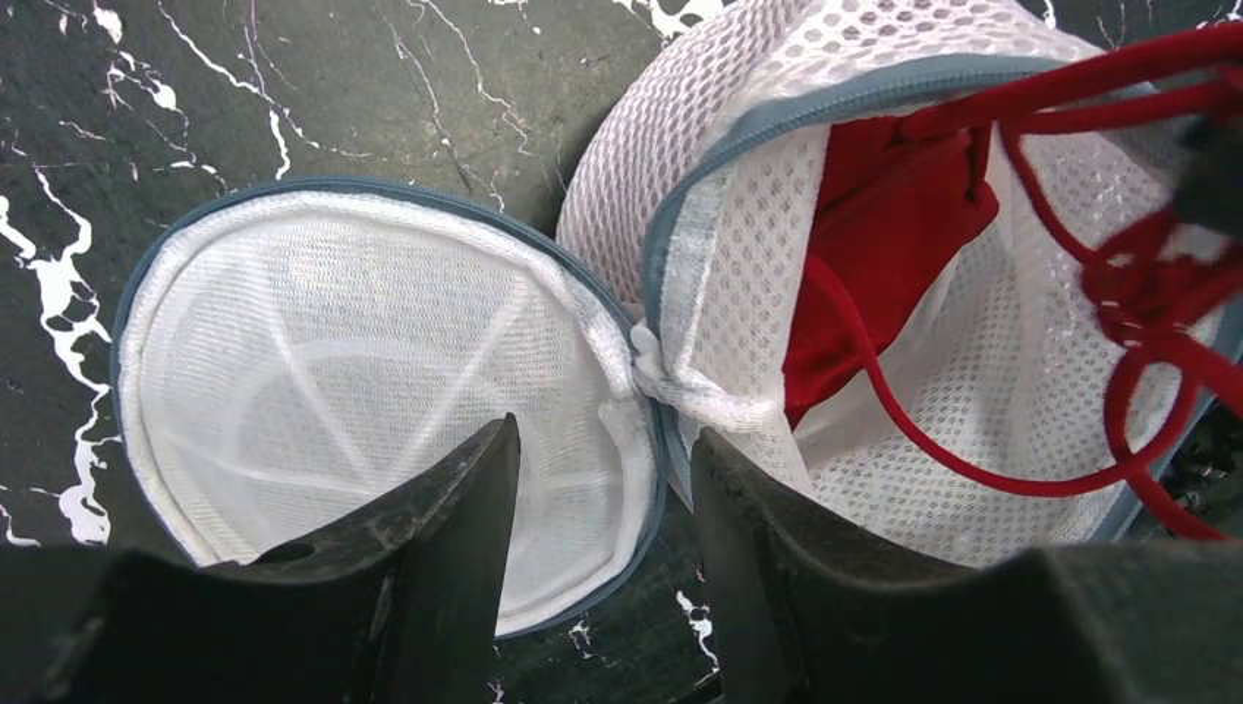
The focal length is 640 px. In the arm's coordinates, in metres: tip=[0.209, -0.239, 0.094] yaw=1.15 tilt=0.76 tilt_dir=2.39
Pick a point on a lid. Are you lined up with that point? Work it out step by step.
Lid: at (355, 316)
Spot straight below the gripper: (585, 421)
Error right in the picture: about -0.055 m
Error up in the picture: about 0.028 m
Picture right, in the arm's axes = (cos(yaw), sin(yaw)) = (cos(1.15), sin(1.15)) = (0.408, 0.913)
Picture up, in the arm's axes = (-sin(yaw), cos(yaw)) = (-0.913, 0.408)
Move = error right * picture right + error up * picture up = -0.055 * (0.408, 0.913) + 0.028 * (-0.913, 0.408) = (-0.048, -0.039) m
Goal = tip + move = (0.209, -0.239) + (-0.048, -0.039) = (0.161, -0.278) m
Distance to move = sqrt((-0.048)^2 + (-0.039)^2) = 0.062 m
Lined up (within 0.02 m)? 0.062 >= 0.02, so no
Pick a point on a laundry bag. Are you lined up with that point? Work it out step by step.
Laundry bag: at (985, 395)
Spot straight below the gripper: (585, 421)
Error right in the picture: about 0.117 m
Error up in the picture: about 0.003 m
Picture right, in the arm's axes = (cos(yaw), sin(yaw)) = (cos(1.15), sin(1.15)) = (0.408, 0.913)
Picture up, in the arm's axes = (-sin(yaw), cos(yaw)) = (-0.913, 0.408)
Move = error right * picture right + error up * picture up = 0.117 * (0.408, 0.913) + 0.003 * (-0.913, 0.408) = (0.045, 0.108) m
Goal = tip + move = (0.209, -0.239) + (0.045, 0.108) = (0.254, -0.131) m
Distance to move = sqrt(0.045^2 + 0.108^2) = 0.117 m
Lined up (within 0.02 m)? 0.117 >= 0.02, so no
